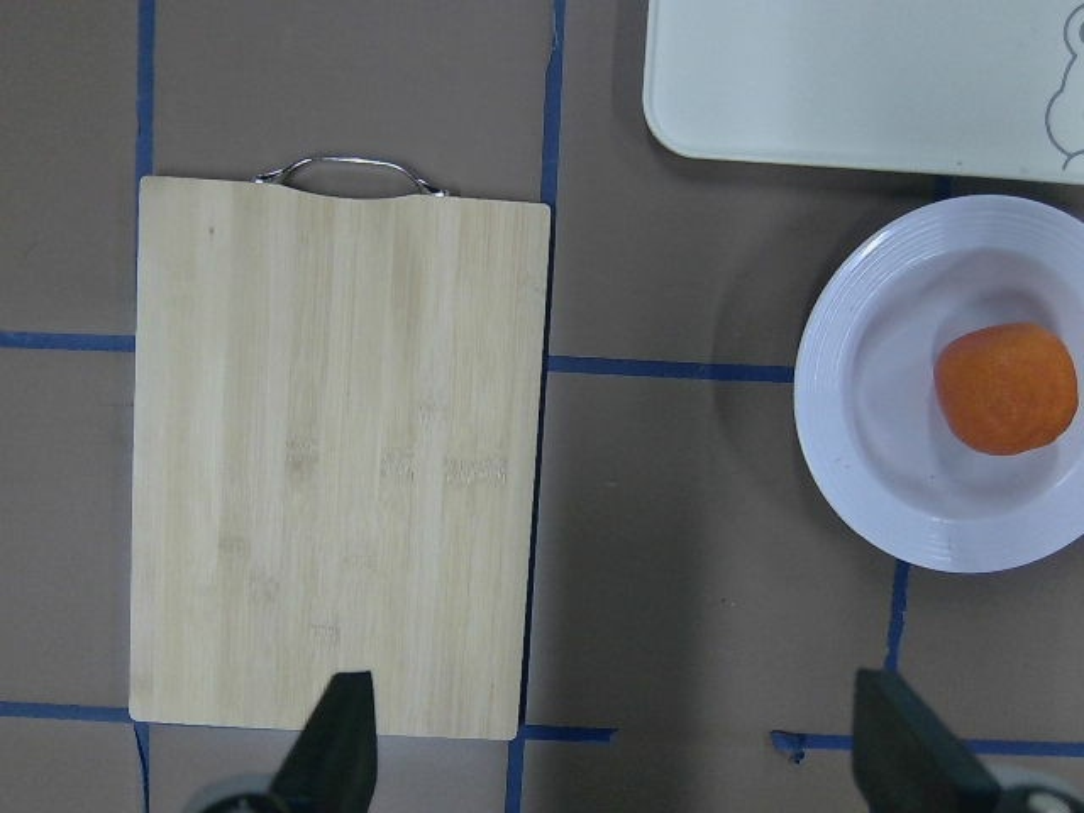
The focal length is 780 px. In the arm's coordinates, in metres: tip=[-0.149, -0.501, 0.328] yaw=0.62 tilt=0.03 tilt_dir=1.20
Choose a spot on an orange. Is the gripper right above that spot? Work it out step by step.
Orange: pixel (1006, 376)
Where the gripper would land: (555, 453)
Offset right in the image ≈ 0.242 m
Offset up in the image ≈ 0.047 m
Image right, in the arm's axes = (cos(yaw), sin(yaw)) = (cos(0.62), sin(0.62)) = (0.814, 0.581)
Image up, in the arm's axes = (-sin(yaw), cos(yaw)) = (-0.581, 0.814)
Move = offset right × image right + offset up × image up = 0.242 × (0.814, 0.581) + 0.047 × (-0.581, 0.814) = (0.170, 0.179) m
Goal = tip + move = (-0.149, -0.501) + (0.170, 0.179) = (0.021, -0.322) m
Length of the move = √(0.170² + 0.179²) = 0.247 m
Lined up (within 0.02 m)? 0.247 ≥ 0.02, so no
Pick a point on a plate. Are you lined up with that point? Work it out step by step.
Plate: pixel (961, 266)
Where the gripper would land: (555, 453)
Offset right in the image ≈ 0.241 m
Offset up in the image ≈ 0.110 m
Image right, in the arm's axes = (cos(yaw), sin(yaw)) = (cos(0.62), sin(0.62)) = (0.814, 0.581)
Image up, in the arm's axes = (-sin(yaw), cos(yaw)) = (-0.581, 0.814)
Move = offset right × image right + offset up × image up = 0.241 × (0.814, 0.581) + 0.110 × (-0.581, 0.814) = (0.132, 0.230) m
Goal = tip + move = (-0.149, -0.501) + (0.132, 0.230) = (-0.017, -0.271) m
Length of the move = √(0.132² + 0.230²) = 0.265 m
Lined up (within 0.02 m)? 0.265 ≥ 0.02, so no
